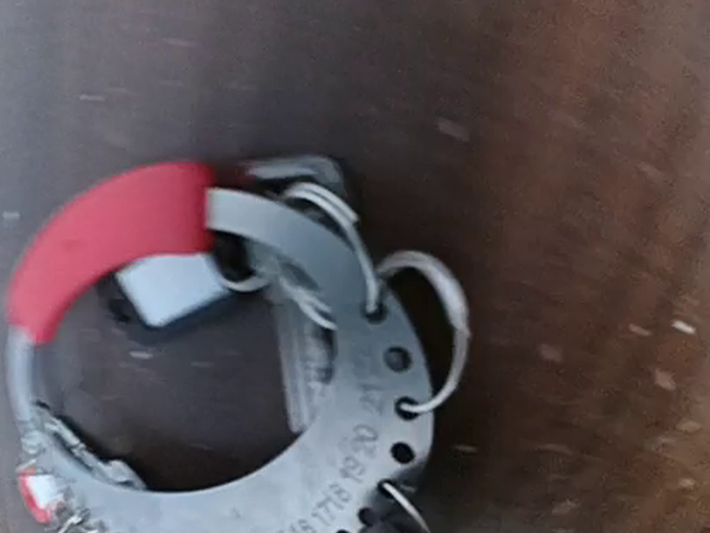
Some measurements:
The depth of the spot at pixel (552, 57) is 3 inches.
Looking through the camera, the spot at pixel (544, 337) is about 3 inches away.
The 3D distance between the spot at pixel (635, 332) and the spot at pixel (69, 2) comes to 6 inches.
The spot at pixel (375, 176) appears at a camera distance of 4 inches.
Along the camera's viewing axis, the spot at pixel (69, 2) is 5 inches out.
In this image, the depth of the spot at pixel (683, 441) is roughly 3 inches.
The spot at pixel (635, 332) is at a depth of 3 inches.
